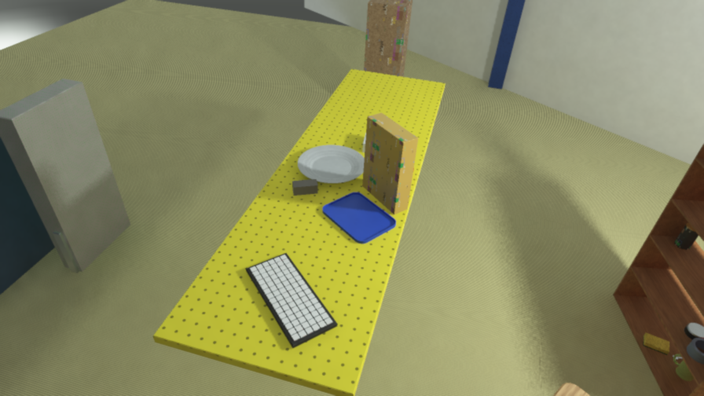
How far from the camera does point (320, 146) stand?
185.0 centimetres

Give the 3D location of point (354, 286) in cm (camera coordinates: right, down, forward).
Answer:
(0.8, 25.3, 130.6)

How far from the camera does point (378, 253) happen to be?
141.5cm

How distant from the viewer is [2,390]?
1950 millimetres

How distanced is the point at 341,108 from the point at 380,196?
0.719m

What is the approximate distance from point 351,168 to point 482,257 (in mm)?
1309

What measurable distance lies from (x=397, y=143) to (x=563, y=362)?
58.90 inches

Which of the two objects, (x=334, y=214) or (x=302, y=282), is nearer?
(x=302, y=282)

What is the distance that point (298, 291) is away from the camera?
1.262m

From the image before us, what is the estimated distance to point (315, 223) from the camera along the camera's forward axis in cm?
151.2

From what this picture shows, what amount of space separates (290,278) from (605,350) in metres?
1.776

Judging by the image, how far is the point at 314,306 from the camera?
4.020ft

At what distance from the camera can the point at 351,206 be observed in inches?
62.47

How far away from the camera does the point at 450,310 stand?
7.840 feet

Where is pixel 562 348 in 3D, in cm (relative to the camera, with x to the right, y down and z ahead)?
(102.9, 73.7, 223.8)

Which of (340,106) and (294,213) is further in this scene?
(340,106)

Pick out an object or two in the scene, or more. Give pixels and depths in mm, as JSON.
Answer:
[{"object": "keyboard", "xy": [291, 299], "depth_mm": 1237}, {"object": "block", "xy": [305, 187], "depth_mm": 1612}, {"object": "box", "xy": [389, 162], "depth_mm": 1486}, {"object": "plate", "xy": [331, 163], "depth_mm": 1787}]

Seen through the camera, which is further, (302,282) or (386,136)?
(386,136)
